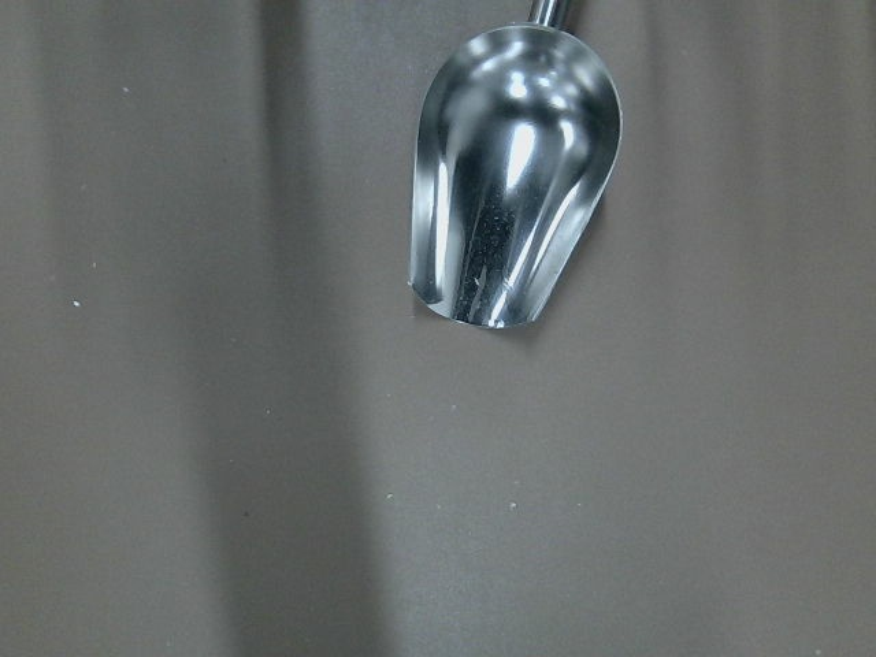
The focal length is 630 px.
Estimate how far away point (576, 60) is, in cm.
29.5
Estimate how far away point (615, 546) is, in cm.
34.5
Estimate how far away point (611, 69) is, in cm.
33.4
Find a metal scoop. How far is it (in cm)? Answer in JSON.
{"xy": [518, 140], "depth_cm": 31.0}
